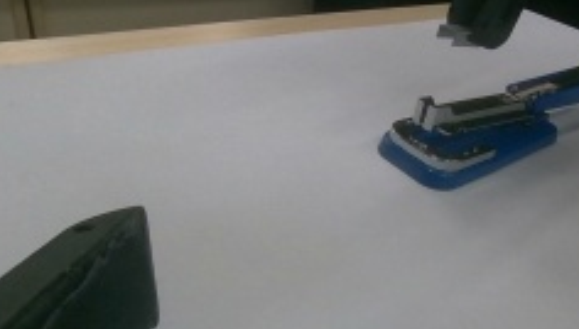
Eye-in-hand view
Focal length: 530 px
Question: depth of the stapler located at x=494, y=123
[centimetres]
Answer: Around 32.1 centimetres

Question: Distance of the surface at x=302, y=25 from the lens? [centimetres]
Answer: Around 51.5 centimetres

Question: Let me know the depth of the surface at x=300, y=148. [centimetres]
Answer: Around 32.0 centimetres

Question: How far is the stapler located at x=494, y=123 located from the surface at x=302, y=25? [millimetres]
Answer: Around 248 millimetres

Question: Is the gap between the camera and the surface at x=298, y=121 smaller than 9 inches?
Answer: No

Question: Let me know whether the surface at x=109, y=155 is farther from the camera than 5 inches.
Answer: Yes

